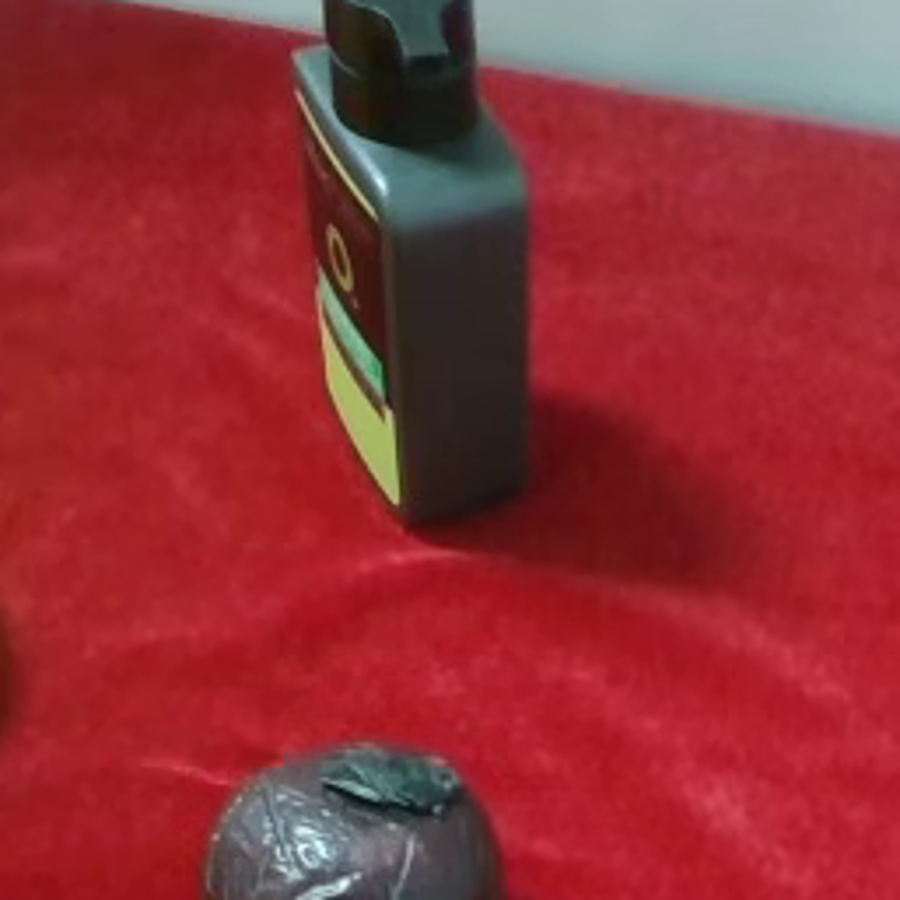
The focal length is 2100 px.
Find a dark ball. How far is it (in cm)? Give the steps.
Pixel: (355, 884)
Opposite edges: (204, 892), (502, 892)
Size in the image = 502 - 204 = 298 px
Actual size ≈ 5.6 cm
Depth = focal length * actual size / size in the image = 2100 * 5.6 / 298 = 39.5 cm
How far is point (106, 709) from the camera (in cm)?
47.9
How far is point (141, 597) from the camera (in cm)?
50.2
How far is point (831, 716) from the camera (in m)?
0.492
